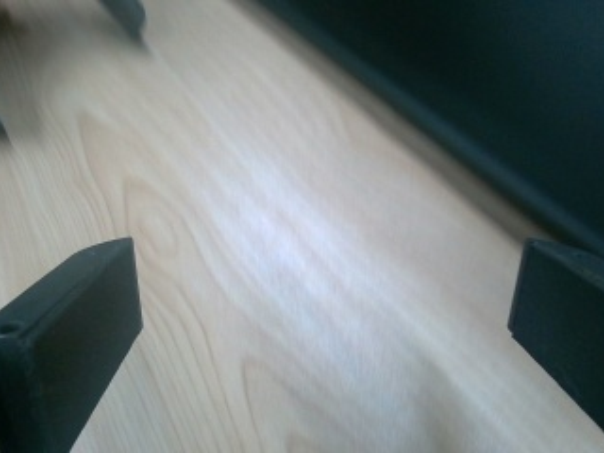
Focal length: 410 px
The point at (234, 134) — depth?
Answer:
17.1 centimetres
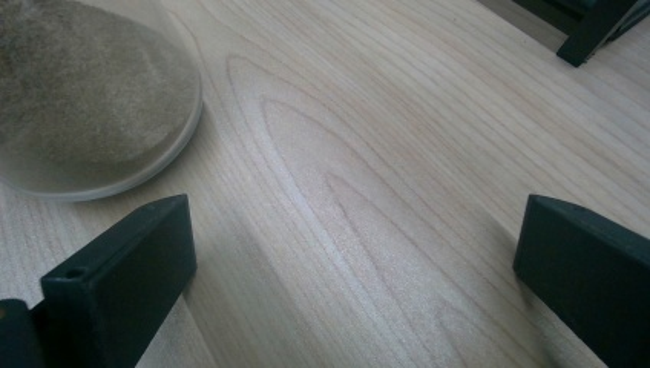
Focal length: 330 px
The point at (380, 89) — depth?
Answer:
12.0 centimetres
